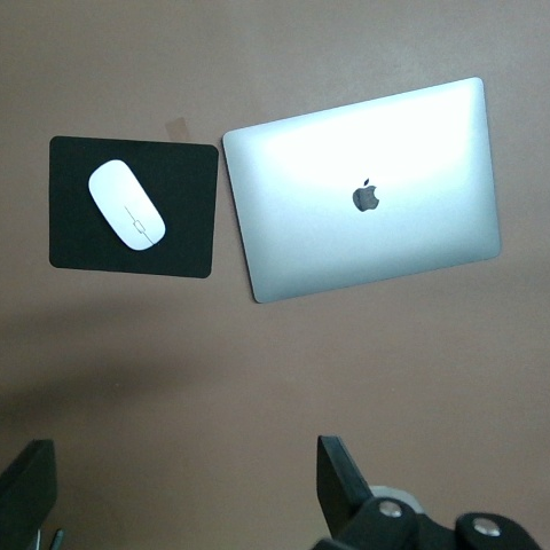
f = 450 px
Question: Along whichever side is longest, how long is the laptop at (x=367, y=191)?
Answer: 30.2 cm

